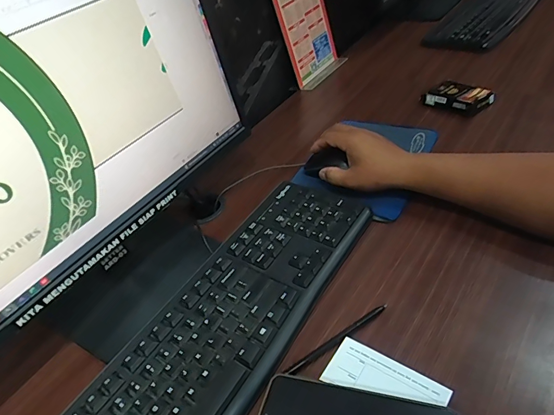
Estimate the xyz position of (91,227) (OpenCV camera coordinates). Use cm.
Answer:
(-19.9, 2.2, 44.1)

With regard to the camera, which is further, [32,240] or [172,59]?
[172,59]

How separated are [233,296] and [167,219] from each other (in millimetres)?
173

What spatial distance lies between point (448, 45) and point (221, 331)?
75.8 cm

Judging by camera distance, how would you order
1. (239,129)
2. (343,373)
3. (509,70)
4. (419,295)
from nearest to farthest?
(343,373)
(419,295)
(239,129)
(509,70)

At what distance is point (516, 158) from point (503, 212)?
63mm

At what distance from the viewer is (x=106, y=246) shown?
1.513 feet

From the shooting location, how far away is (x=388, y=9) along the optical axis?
92.6 centimetres

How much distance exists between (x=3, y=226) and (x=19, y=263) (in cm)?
4.1

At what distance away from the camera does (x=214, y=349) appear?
0.400 metres

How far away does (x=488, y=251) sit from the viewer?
433 mm

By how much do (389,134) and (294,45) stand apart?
12.13 inches

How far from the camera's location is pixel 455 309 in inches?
15.53

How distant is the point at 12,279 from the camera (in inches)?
15.53

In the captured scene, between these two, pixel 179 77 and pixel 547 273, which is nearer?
pixel 547 273

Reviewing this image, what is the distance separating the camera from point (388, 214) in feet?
1.646

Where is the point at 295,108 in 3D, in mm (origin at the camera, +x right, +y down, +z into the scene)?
(39, -203, 808)

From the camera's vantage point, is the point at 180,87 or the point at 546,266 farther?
the point at 180,87

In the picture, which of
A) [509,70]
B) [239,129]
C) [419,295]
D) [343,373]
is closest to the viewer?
[343,373]

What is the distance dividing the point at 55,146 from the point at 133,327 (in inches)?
8.51

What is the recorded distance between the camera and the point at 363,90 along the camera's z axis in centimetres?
77.9

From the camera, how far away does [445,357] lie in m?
0.359

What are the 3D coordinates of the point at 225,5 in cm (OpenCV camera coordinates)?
(-8.5, -33.5, 66.1)
